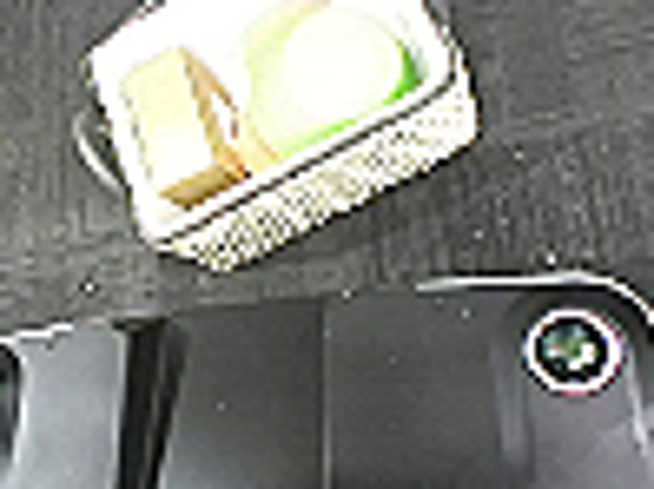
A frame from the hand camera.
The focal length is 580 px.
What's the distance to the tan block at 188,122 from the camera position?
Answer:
0.676 meters
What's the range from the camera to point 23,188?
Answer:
0.964 meters
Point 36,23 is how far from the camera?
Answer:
1.025 meters
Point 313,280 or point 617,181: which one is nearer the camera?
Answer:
Point 617,181
